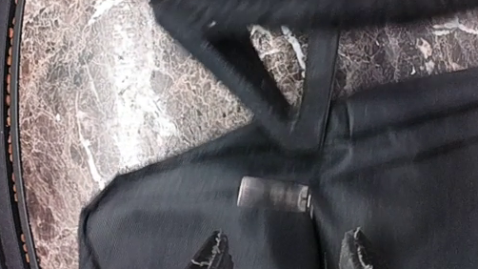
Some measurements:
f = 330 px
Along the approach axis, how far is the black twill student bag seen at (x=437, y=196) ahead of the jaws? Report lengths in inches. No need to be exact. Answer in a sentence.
The fingertips would draw level with the black twill student bag seen at (x=437, y=196) after a forward move of 3 inches.
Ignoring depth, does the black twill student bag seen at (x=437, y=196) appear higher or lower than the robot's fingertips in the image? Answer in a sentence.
The black twill student bag seen at (x=437, y=196) is higher in the image.
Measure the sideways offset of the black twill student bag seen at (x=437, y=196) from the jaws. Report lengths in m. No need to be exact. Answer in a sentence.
The lateral move that lines the hand up with the black twill student bag seen at (x=437, y=196) is 0.10 meters right.
